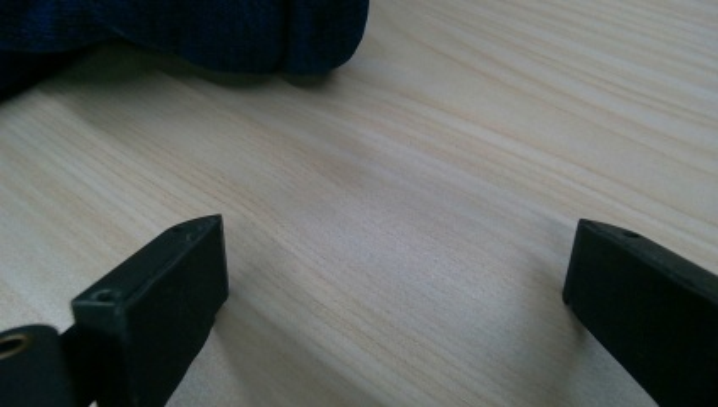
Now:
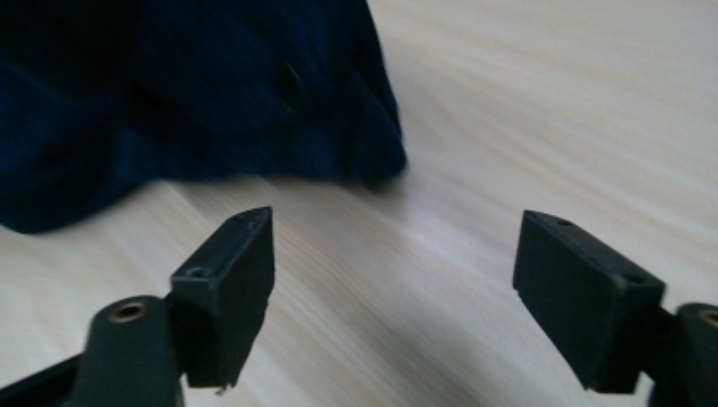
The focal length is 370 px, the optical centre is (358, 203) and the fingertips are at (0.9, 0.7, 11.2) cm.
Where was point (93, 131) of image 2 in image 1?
out of view
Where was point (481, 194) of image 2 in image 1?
[435, 105]
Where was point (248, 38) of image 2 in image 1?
out of view
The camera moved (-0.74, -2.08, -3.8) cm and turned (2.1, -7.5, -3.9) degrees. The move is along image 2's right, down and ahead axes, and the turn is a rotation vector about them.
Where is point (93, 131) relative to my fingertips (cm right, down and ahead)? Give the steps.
Same point in image 1: out of view, so can't triangulate
Estimated depth ≈ 16.1 cm
Right of the camera ≈ -11.7 cm
Down from the camera ≈ -3.2 cm
Offset = (right, down, depth) − fingertips = (-11.7, -3.2, 16.1) − (0.9, 0.7, 11.2) = (-12.6, -3.9, 4.9) cm
Between the fingers? no
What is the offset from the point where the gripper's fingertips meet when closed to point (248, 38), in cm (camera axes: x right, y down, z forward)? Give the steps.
Same point in image 1: out of view, so can't triangulate
Estimated depth ≈ 12.9 cm
Right of the camera = (x − centre x) × depth ÷ focal length = (248 − 358) × 12.9 ÷ 370 = -3.8 cm
Down from the camera = (y − centre y) × depth ÷ focal length = (38 − 203) × 12.9 ÷ 370 = -5.8 cm
Offset = (right, down, depth) − fingertips = (-3.8, -5.8, 12.9) − (0.9, 0.7, 11.2) = (-4.7, -6.5, 1.7) cm
Between the fingers? no
